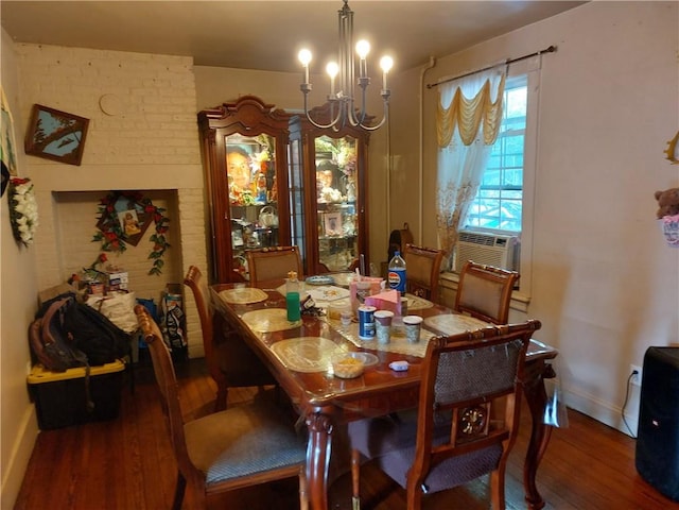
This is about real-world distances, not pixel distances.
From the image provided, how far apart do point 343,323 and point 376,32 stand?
1.93m

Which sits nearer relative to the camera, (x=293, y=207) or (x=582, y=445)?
(x=582, y=445)

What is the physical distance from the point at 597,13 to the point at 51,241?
3.62 metres

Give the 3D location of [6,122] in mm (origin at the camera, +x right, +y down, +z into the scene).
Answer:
(-1717, -682, 2486)

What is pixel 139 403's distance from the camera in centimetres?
304

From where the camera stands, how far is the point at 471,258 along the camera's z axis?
139 inches

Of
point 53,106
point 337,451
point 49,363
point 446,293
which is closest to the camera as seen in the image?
point 337,451

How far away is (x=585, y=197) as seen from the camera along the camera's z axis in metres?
2.69

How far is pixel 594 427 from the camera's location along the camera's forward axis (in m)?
2.64

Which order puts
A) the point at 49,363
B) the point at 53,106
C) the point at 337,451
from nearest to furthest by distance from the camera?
1. the point at 337,451
2. the point at 49,363
3. the point at 53,106

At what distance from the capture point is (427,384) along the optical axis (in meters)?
1.38

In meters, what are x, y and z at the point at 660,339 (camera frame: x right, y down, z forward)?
(1.59, 0.42, 2.39)

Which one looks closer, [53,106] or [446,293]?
[53,106]

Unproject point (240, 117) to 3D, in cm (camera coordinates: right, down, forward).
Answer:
(-75, -104, 363)

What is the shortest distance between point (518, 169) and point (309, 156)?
1.63m

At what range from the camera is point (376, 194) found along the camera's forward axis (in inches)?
181

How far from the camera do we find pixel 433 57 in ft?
12.2

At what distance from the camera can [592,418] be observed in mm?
2732

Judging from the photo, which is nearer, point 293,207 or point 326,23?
point 326,23

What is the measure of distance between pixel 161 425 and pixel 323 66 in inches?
113

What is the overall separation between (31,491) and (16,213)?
1375 millimetres

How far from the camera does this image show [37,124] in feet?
10.3

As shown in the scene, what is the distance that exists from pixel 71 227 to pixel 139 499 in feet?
7.84
